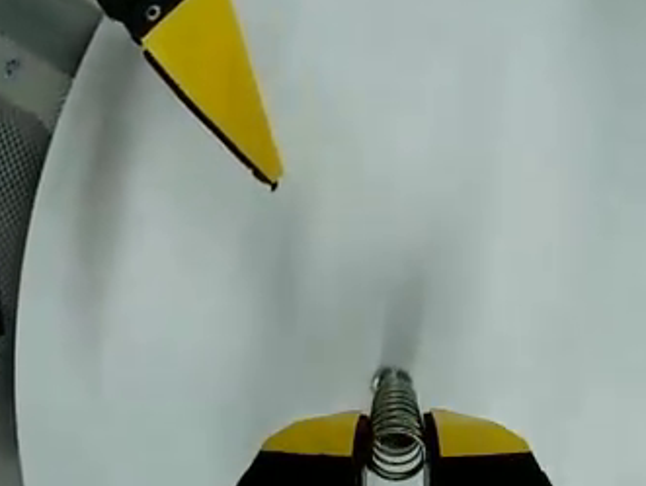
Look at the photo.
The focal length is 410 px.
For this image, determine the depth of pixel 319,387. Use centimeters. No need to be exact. 16cm
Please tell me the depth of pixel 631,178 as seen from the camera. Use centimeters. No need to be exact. 15cm
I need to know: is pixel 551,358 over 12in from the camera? no
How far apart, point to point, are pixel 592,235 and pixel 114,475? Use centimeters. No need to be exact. 25cm
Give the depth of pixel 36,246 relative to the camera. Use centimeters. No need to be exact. 18cm
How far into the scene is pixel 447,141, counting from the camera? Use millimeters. 166mm
